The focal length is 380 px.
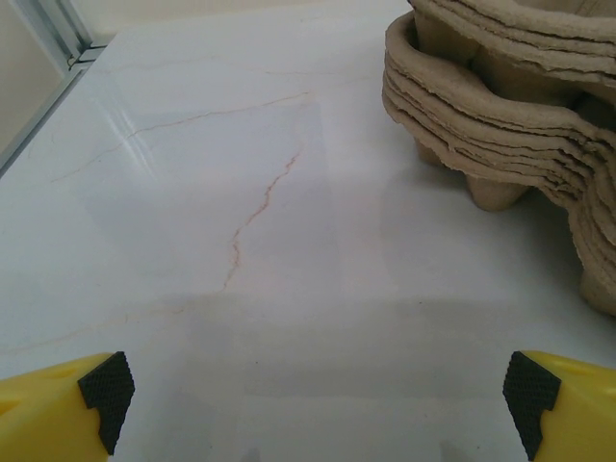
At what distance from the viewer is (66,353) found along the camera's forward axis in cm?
16.9

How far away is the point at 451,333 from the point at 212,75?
0.27 metres

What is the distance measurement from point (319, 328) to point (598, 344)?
107mm

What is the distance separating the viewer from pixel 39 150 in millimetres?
273

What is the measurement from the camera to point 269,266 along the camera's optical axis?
0.601ft

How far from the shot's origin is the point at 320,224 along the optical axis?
0.20 metres

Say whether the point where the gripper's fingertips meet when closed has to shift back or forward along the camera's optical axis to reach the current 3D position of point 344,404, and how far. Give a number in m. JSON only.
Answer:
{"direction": "forward", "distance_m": 0.047}

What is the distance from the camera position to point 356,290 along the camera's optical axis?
16.9cm

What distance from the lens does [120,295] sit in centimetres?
18.5

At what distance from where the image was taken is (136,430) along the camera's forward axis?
0.14 metres

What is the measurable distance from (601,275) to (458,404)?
64 millimetres

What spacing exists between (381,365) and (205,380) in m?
0.07

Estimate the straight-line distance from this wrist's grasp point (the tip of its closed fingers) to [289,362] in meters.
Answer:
0.06

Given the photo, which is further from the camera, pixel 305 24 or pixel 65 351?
pixel 305 24

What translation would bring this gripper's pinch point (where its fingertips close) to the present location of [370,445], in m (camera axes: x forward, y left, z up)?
(0.038, -0.020, -0.040)

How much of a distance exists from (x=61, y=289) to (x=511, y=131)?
21.6 cm

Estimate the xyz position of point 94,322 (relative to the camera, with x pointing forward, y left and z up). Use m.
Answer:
(0.177, 0.101, -0.044)

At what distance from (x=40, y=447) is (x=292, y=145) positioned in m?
0.20

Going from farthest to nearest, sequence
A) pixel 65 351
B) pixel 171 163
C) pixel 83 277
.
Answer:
pixel 171 163, pixel 83 277, pixel 65 351

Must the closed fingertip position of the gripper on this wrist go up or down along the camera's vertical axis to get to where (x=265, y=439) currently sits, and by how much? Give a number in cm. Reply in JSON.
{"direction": "down", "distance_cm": 4.1}

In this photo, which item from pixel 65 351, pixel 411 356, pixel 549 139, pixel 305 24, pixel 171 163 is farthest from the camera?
pixel 305 24

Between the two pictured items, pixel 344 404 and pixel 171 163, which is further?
pixel 171 163

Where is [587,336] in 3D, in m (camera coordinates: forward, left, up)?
(0.144, -0.107, -0.041)

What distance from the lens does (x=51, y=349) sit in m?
0.17

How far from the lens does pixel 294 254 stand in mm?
186

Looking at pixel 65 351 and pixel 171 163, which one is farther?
pixel 171 163

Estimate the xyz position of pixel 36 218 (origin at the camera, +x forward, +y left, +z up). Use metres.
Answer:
(0.228, 0.166, 0.008)
